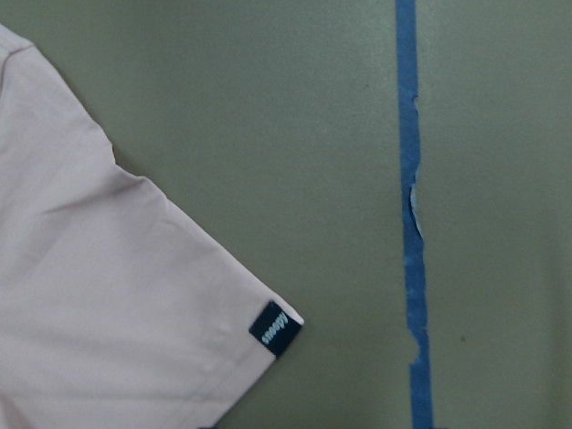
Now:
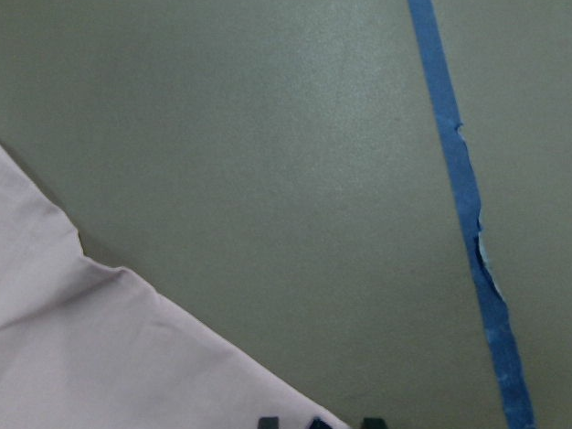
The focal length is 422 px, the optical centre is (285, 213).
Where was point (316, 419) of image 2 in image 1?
[271, 301]
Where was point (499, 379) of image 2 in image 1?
[407, 292]
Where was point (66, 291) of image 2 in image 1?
[101, 189]
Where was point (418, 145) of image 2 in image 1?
[380, 109]
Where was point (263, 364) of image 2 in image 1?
[239, 259]
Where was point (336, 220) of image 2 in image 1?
[307, 161]
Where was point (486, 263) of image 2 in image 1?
[413, 208]
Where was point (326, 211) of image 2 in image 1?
[300, 153]
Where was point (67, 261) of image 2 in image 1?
[103, 167]
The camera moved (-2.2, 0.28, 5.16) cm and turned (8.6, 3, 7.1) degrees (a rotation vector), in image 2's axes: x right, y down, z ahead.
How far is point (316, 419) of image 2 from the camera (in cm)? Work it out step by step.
Same point in image 1: (271, 301)
Lens distortion: small
Corrected for the turn = (271, 301) rotated by (-8.6, -3, -7.1) degrees = (263, 372)
Parallax in x = 263 - 316 = -53 px
Pixels from centre = 263 - 285 = -22 px
Depth = (focal length * move right - pixels from centre * move ahead) / parallax = (422 * (-2.2) - (-22) * 5.16) / (-53) = (-928.4 - (-113.52)) / (-53) = -814.88 / (-53) = 15.4 cm
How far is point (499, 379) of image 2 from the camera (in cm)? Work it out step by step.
Same point in image 1: (407, 292)
Lens distortion: small
Corrected for the turn = (407, 292) rotated by (-8.6, -3, -7.1) degrees = (400, 343)
Parallax in x = 400 - 499 = -99 px
Pixels from centre = 400 - 285 = 115 px
Depth = (focal length * move right - pixels from centre * move ahead) / parallax = (422 * (-2.2) - 115 * 5.16) / (-99) = (-928.4 - 593.4) / (-99) = -1521.8 / (-99) = 15.4 cm
